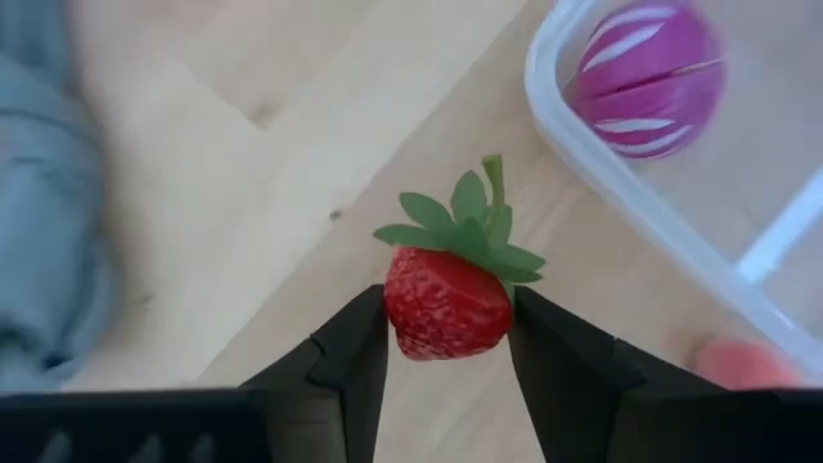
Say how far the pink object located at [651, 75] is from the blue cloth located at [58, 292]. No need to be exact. 21 centimetres.
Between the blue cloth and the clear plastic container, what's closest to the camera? The blue cloth.
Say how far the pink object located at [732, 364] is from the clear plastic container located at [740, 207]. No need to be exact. 7 centimetres.
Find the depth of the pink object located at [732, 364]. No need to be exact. 16 centimetres.
